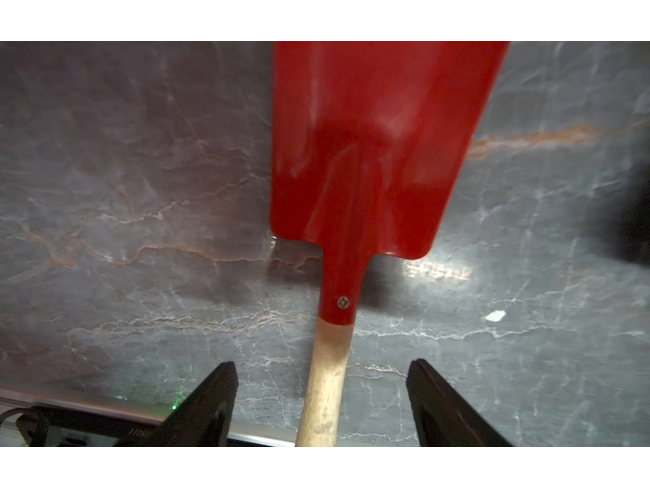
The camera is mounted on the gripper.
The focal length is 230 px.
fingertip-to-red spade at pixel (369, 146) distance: 9 cm
